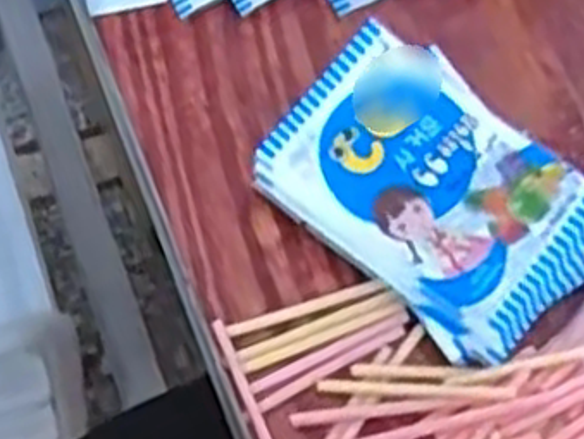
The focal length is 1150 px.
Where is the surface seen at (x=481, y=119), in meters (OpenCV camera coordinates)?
(0.068, -0.036, 0.419)

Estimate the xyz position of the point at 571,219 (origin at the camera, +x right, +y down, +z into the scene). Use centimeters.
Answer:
(9.6, 0.0, 40.6)

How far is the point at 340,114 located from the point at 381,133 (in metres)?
0.02

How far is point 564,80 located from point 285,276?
140 mm

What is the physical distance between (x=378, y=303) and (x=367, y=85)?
0.261 ft

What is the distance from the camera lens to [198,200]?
423 mm

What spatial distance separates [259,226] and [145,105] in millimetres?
64

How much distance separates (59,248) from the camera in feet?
3.60

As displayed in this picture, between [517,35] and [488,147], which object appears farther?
[517,35]

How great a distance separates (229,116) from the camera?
0.43 meters

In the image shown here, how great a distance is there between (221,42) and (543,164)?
0.13 meters

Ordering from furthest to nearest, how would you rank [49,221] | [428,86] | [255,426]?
[49,221] > [428,86] > [255,426]

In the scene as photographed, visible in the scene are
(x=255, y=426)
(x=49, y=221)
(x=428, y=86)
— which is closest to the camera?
(x=255, y=426)

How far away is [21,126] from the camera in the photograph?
115.3cm

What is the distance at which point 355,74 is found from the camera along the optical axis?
0.42 meters

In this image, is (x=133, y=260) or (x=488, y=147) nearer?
(x=488, y=147)

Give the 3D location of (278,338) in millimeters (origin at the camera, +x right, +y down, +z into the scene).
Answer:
(-5, 40, 394)

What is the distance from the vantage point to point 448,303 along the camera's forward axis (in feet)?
1.30

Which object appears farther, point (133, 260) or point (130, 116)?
point (133, 260)

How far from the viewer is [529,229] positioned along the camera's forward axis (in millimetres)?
407

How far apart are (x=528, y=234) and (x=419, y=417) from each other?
75mm

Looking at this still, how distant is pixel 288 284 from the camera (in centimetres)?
40.5

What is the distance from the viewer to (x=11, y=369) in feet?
2.13
